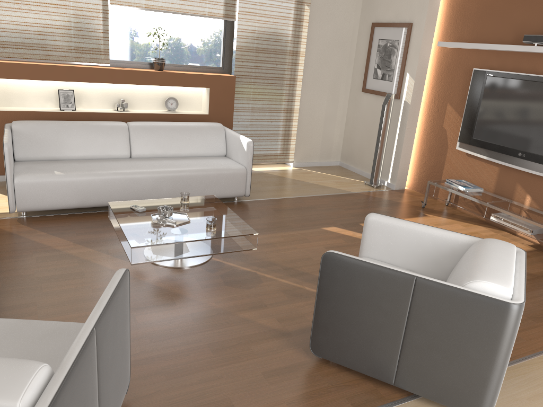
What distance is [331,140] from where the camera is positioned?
679cm

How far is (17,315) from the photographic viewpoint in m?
2.70

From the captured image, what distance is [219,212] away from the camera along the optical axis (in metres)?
3.73

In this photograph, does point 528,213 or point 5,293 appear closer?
point 5,293

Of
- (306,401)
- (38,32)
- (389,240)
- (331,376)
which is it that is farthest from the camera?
(38,32)

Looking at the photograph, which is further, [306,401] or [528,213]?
[528,213]

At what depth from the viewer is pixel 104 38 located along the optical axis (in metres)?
5.00

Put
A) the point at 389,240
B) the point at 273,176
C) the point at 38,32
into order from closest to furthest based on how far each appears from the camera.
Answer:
the point at 389,240, the point at 38,32, the point at 273,176

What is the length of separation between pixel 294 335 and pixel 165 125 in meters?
3.03

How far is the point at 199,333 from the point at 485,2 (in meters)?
4.49

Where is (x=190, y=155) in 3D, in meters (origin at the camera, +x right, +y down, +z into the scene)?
(-0.88, -0.53, 5.10)

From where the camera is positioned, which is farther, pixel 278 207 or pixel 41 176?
pixel 278 207

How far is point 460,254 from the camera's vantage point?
2712 mm

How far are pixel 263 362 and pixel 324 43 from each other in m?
4.83

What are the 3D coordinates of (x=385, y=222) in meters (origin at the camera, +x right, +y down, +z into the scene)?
(0.70, 0.12, 2.88)

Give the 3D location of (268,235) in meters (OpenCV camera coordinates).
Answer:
(-0.03, 0.28, 4.16)

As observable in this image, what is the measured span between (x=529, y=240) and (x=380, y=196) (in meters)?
1.65

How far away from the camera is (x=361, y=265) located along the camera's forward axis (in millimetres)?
2250

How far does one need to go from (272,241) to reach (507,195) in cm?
259

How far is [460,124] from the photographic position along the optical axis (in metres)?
5.31

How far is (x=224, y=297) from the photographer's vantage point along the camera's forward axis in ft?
10.2

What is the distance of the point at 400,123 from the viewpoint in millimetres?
5806

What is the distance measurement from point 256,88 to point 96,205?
266cm
